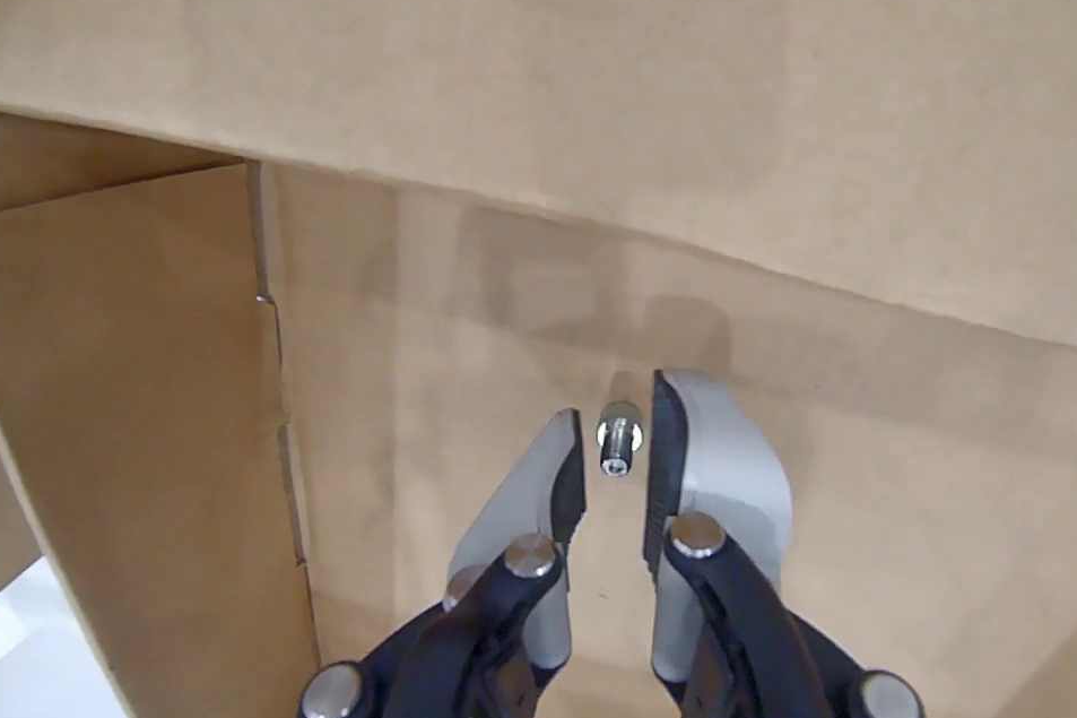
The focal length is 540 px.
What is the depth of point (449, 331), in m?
0.133
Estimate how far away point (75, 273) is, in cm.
7.5
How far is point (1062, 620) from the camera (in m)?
0.168
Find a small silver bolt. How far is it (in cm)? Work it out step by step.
Location: (616, 447)
Edges: (619, 401), (619, 476)
Span in the image = 476 - 401 = 75 px
True span ≈ 1.8 cm
Distance = focal length * true span / span in the image = 540 * 1.8 / 75 = 13.0 cm
